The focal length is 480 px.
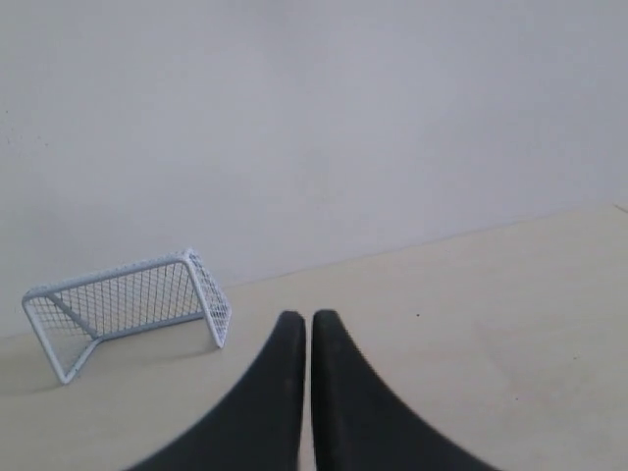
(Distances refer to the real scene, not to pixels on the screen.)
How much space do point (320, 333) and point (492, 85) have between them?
23.21 inches

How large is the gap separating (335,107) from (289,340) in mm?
554

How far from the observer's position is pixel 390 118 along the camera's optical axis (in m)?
0.631

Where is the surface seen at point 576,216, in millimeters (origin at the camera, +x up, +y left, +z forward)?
(-1, -362, 670)

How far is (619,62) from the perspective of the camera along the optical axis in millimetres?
601

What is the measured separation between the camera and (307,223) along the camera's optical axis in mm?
691

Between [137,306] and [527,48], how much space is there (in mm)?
624

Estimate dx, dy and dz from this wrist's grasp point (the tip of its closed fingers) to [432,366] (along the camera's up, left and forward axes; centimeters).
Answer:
(-11.1, -11.4, 34.1)

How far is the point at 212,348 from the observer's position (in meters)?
0.588

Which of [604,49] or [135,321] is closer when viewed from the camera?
[604,49]

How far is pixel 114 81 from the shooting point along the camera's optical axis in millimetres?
616

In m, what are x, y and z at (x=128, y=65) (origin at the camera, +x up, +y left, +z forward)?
(0.188, 0.230, 0.607)

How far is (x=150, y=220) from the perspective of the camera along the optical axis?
2.270ft

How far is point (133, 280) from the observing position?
673 mm

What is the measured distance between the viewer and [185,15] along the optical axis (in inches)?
22.97

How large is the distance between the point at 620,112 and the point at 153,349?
2.202 ft

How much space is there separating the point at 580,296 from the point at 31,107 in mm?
687

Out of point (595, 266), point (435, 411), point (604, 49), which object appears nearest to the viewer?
point (435, 411)

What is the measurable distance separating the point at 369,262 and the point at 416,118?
21.1 centimetres

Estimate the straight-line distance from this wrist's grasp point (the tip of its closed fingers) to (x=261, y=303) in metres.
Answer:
0.553

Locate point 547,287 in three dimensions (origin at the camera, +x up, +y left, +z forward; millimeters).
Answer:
(-78, -256, 534)

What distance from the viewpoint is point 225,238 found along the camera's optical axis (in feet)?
2.305

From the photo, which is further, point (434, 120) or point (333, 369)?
point (434, 120)

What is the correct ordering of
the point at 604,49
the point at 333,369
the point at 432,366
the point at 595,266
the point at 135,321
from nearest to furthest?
the point at 333,369, the point at 432,366, the point at 595,266, the point at 604,49, the point at 135,321

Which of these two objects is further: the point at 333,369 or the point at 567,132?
the point at 567,132

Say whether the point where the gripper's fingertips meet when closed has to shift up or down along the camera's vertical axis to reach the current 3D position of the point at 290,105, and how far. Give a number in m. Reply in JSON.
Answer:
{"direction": "up", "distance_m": 0.174}

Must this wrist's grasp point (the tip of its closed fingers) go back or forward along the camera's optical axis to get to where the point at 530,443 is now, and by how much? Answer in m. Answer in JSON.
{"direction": "forward", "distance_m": 0.239}
